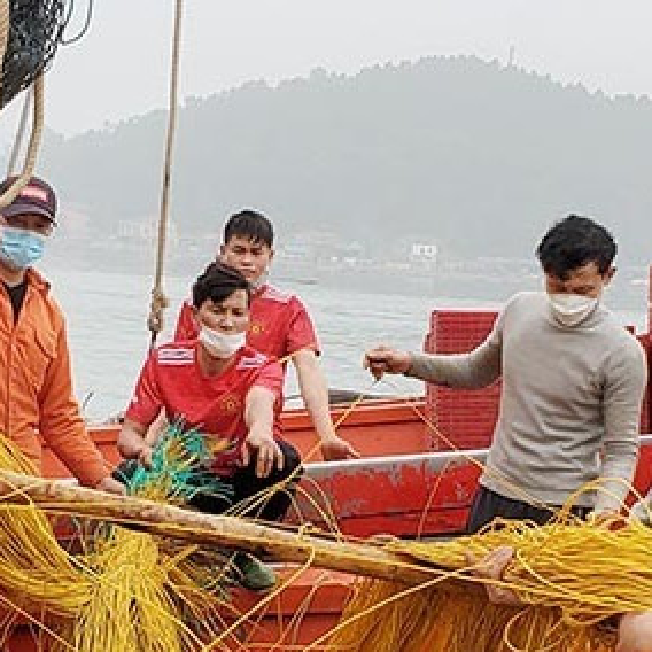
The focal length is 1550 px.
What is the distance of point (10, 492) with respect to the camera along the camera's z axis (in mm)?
2773

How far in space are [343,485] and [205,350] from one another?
132 cm

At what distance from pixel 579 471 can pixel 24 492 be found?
97.9 inches

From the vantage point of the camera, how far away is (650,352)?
26.6 feet

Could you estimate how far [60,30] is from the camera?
4162 mm

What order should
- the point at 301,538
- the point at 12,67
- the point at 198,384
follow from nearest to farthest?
1. the point at 301,538
2. the point at 12,67
3. the point at 198,384

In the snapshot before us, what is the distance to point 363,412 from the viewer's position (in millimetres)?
8767

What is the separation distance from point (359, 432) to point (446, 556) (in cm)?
600

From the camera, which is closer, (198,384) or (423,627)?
(423,627)

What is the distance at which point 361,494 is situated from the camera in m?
6.02

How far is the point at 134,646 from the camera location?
3798 mm

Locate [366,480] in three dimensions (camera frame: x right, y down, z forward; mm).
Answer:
(156, 604, 6039)

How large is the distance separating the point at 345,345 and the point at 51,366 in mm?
26303

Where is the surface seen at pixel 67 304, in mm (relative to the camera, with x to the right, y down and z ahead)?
(-8213, -690, 49216)

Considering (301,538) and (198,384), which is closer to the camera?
(301,538)

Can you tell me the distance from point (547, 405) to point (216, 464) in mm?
1052

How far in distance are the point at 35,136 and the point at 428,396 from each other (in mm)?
4427

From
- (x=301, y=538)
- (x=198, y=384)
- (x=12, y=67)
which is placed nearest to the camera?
(x=301, y=538)

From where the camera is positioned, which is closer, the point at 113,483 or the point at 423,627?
the point at 423,627

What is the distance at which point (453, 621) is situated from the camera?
111 inches

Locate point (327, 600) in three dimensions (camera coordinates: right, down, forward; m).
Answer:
(0.00, 0.91, 5.09)

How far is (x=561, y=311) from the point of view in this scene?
189 inches

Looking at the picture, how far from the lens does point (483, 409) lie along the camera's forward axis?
27.0 ft
